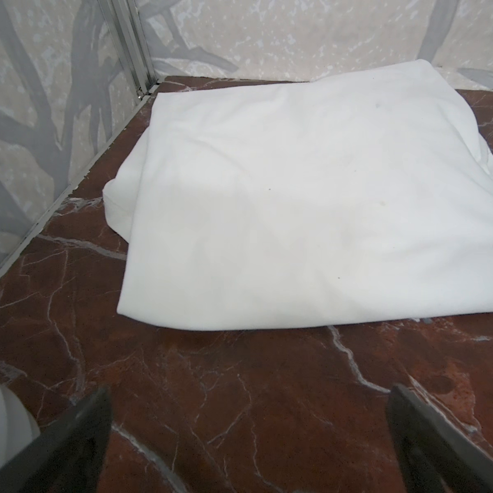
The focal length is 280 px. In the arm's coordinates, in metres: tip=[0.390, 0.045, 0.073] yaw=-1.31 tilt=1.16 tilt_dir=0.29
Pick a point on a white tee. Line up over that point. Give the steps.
White tee: pixel (325, 192)
Spot straight below the gripper: (254, 434)
Offset right in the image ≈ 0.055 m
Offset up in the image ≈ 0.134 m
Image right, in the arm's axes = (cos(yaw), sin(yaw)) = (cos(-1.31), sin(-1.31)) = (0.258, -0.966)
Image up, in the arm's axes = (-sin(yaw), cos(yaw)) = (0.966, 0.258)
Move = offset right × image right + offset up × image up = 0.055 × (0.258, -0.966) + 0.134 × (0.966, 0.258) = (0.144, -0.019) m
Goal = tip + move = (0.390, 0.045) + (0.144, -0.019) = (0.534, 0.026) m
Length of the move = √(0.144² + (-0.019)²) = 0.145 m
Lined up already (within 0.02 m)? 0.145 ≥ 0.02, so no
